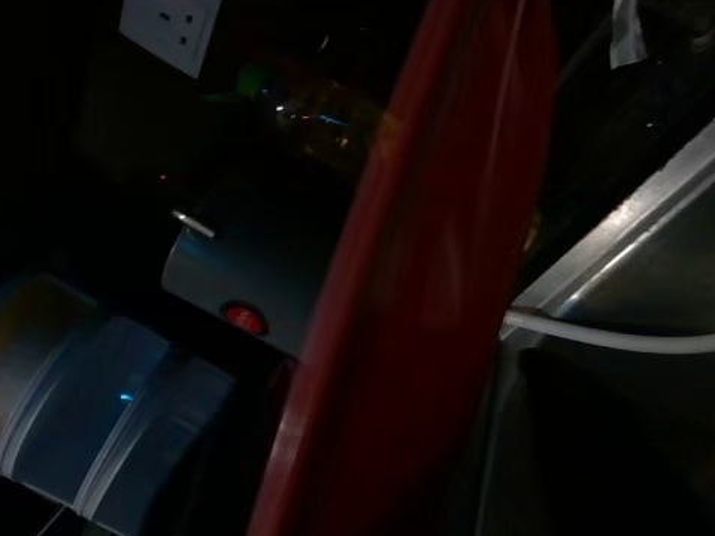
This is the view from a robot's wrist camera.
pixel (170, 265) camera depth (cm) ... 52.7
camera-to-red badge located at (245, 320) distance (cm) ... 53.7
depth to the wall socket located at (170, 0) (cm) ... 51.8
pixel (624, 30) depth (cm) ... 34.8
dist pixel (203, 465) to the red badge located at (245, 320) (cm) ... 47.3
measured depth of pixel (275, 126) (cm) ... 48.8
